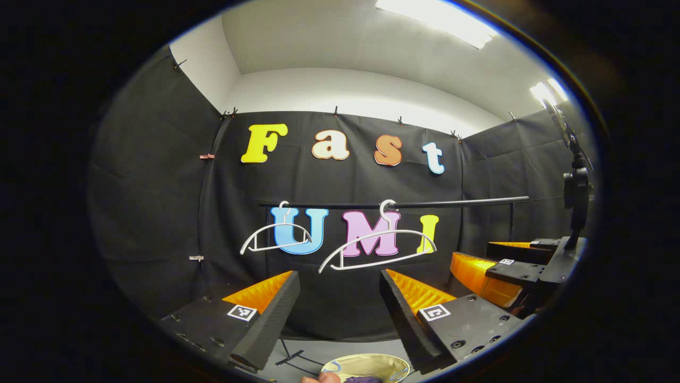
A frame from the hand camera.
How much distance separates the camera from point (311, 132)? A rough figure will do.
roughly 102 centimetres
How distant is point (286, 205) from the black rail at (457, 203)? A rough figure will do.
roughly 53 centimetres
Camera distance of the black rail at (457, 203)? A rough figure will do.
roughly 33 centimetres
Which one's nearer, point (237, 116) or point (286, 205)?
point (286, 205)
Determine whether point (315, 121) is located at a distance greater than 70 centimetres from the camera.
yep
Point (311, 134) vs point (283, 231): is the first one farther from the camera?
yep
